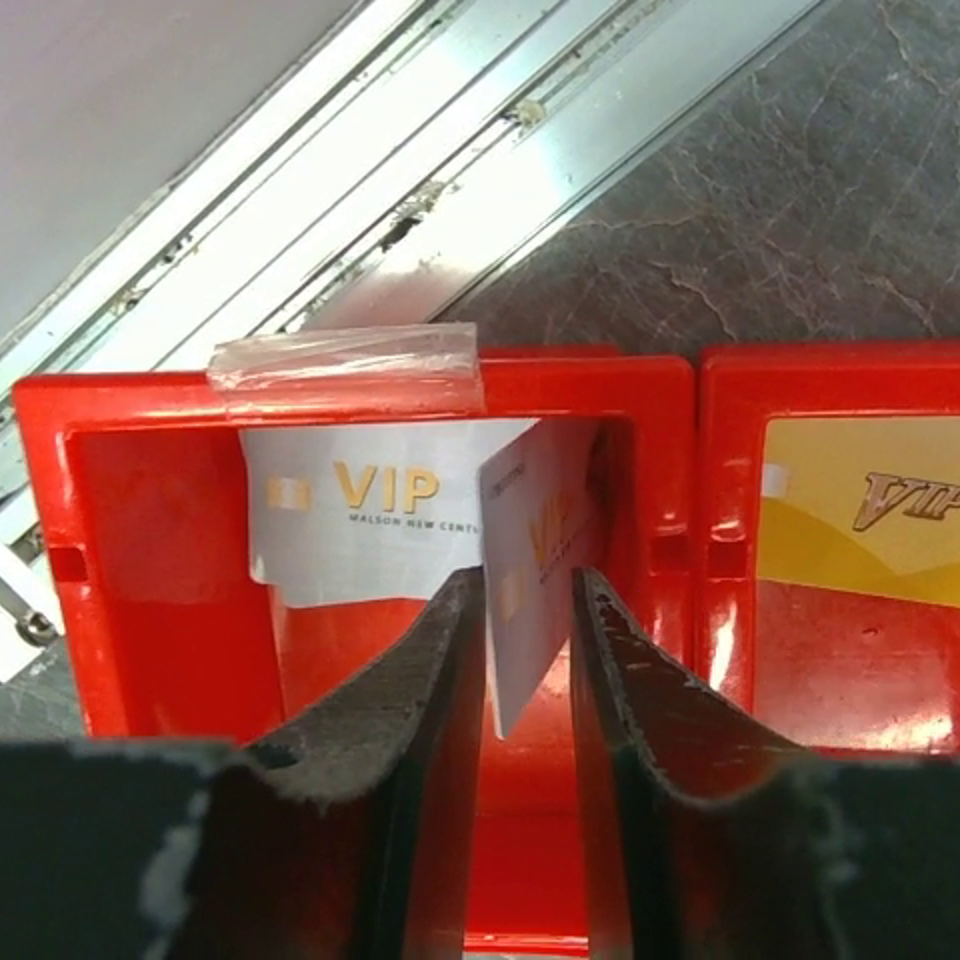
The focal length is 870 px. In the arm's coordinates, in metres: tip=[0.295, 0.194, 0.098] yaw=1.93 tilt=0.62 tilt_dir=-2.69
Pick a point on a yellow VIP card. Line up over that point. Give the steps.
Yellow VIP card: at (909, 515)
Where the gripper would land: (548, 469)
Error right in the image ~ 0.091 m
Error up in the image ~ -0.008 m
Image right, in the arm's axes = (cos(yaw), sin(yaw)) = (cos(1.93), sin(1.93)) = (-0.352, 0.936)
Image up, in the arm's axes = (-sin(yaw), cos(yaw)) = (-0.936, -0.352)
Move = error right * image right + error up * image up = 0.091 * (-0.352, 0.936) + (-0.008) * (-0.936, -0.352) = (-0.025, 0.088) m
Goal = tip + move = (0.295, 0.194) + (-0.025, 0.088) = (0.270, 0.282) m
Distance to move = sqrt((-0.025)**2 + 0.088**2) = 0.091 m
Lined up to begin with (within 0.02 m)? 0.091 >= 0.02, so no
